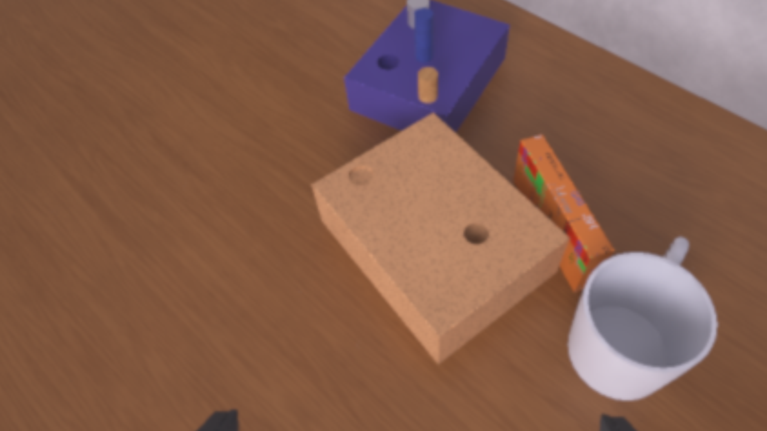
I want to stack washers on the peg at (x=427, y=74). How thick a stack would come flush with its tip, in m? 0.026 metres.
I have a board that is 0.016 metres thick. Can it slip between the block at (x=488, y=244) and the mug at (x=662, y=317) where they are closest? Yes.
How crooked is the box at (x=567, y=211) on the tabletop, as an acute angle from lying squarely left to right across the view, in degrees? 73°.
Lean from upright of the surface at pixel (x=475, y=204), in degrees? 90°.
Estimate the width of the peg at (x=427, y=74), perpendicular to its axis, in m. 0.017 metres.
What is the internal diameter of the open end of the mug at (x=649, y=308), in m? 0.076 metres.
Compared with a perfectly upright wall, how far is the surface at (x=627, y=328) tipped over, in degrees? 90°.
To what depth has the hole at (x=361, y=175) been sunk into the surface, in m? 0.004 metres.
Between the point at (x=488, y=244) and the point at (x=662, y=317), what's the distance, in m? 0.137 metres.
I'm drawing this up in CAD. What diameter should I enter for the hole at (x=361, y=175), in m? 0.020 metres.
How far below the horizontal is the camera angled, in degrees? 56°.
